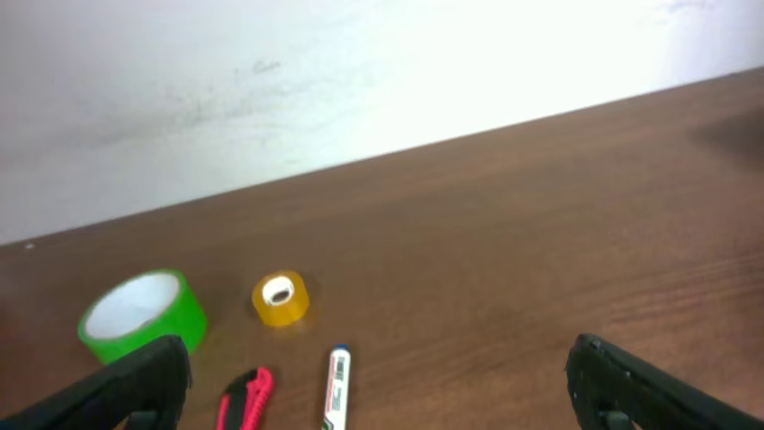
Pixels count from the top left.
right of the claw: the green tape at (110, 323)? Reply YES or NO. NO
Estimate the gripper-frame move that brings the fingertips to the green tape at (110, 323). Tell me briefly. Move the gripper 25.2cm to the left, 17.3cm down and 20.4cm forward.
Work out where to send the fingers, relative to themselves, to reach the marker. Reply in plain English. 3.2cm to the left, 15.8cm down and 12.8cm forward, relative to the hand.
